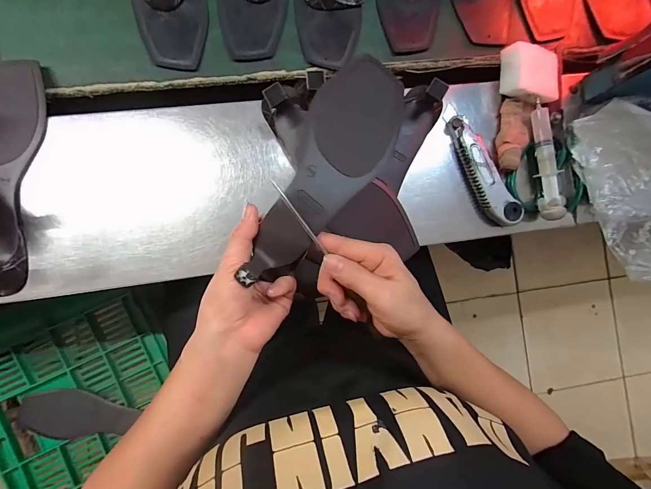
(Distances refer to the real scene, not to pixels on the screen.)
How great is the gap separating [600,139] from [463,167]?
0.544 ft

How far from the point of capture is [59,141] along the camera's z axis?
0.359 m

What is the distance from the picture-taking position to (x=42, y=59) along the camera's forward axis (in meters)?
0.377

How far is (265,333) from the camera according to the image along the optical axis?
0.933 feet

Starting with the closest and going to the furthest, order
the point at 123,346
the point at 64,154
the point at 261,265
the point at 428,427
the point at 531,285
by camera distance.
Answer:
the point at 428,427 < the point at 261,265 < the point at 64,154 < the point at 123,346 < the point at 531,285

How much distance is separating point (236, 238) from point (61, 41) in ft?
1.123

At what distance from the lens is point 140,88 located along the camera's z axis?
0.391m

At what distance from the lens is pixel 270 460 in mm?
207

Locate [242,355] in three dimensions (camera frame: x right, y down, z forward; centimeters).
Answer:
(-7.0, 9.3, 27.2)

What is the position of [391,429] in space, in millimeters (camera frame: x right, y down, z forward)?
(44, 125, 220)

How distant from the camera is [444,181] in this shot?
1.329 ft

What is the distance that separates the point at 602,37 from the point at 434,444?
578mm

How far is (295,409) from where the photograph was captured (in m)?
0.247

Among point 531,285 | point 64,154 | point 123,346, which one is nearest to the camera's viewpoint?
point 64,154

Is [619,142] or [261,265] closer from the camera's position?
[261,265]

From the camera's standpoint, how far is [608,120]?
0.403 metres

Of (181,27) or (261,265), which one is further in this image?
(181,27)

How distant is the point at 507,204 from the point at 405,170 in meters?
0.131

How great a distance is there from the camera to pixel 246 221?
28.2 cm

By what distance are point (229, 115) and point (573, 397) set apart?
67.60 inches

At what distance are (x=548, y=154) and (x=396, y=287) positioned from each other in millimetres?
289

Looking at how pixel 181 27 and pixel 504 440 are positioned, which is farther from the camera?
pixel 181 27

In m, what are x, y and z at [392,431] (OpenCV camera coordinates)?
(0.045, 0.126, 0.219)
